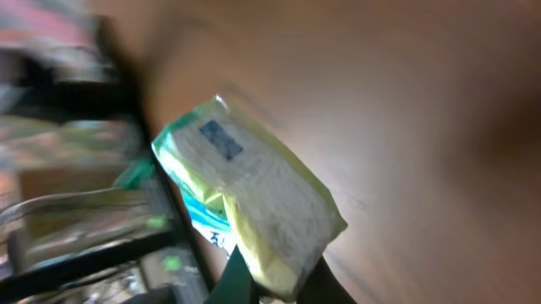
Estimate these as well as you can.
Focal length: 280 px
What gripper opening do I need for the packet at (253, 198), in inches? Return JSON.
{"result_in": 1.1}

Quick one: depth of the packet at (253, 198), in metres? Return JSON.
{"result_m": 0.075}

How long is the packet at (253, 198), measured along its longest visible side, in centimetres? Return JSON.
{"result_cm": 5.9}

